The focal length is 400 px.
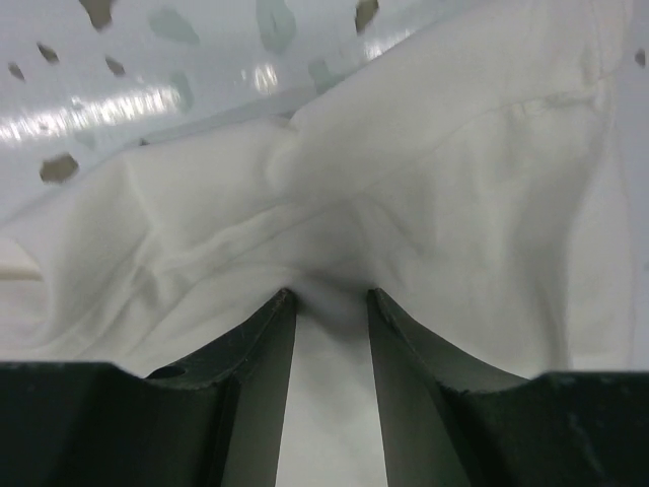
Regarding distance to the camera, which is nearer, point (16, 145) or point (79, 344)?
point (16, 145)

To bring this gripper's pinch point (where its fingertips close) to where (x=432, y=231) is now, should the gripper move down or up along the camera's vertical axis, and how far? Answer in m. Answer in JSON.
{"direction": "up", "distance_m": 0.024}

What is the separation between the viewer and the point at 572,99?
0.406 ft

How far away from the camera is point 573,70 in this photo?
0.121 meters

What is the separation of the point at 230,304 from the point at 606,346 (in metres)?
0.142

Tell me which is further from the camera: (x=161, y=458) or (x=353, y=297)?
(x=353, y=297)

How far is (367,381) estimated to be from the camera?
15.8cm

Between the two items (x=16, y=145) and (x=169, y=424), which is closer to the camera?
(x=169, y=424)

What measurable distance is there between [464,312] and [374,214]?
1.97 inches

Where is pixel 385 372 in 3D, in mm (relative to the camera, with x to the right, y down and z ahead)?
(13, 31, 100)

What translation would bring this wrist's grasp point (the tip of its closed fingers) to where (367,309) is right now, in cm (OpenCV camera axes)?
(1.4, 0.4, -0.2)

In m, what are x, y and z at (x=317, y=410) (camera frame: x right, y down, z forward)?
(-0.006, 0.065, 0.162)

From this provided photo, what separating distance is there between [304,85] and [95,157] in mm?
73

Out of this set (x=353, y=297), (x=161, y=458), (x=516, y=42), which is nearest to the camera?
(x=161, y=458)

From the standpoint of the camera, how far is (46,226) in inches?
5.16

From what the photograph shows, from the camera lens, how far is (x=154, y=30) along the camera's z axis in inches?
4.63

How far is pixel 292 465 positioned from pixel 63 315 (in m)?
0.110

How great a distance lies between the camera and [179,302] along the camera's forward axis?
0.470 feet

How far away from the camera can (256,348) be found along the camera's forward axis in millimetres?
87

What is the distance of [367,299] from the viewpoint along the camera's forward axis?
14.6cm

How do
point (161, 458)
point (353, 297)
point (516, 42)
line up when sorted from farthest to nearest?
point (353, 297) > point (516, 42) > point (161, 458)

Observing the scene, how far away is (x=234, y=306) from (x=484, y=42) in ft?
0.389

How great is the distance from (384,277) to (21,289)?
0.425 feet

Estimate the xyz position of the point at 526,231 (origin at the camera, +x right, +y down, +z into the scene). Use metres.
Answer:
(0.067, -0.006, 0.137)

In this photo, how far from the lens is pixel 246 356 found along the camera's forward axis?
83 mm

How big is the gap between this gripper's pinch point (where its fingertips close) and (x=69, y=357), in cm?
10.1

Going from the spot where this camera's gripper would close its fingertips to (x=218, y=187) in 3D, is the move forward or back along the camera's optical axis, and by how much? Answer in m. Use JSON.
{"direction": "back", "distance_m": 0.022}
